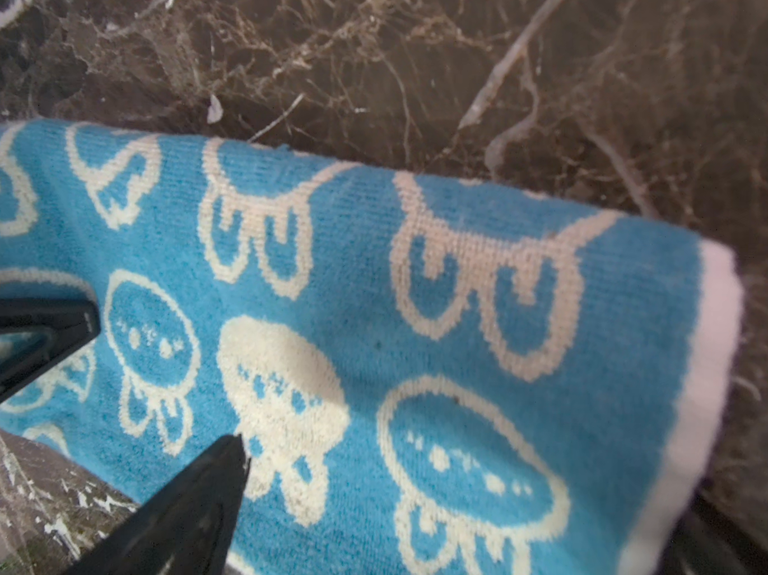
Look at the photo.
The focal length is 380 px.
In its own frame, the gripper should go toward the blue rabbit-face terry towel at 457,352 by 0.01 m to the right and 0.03 m up.
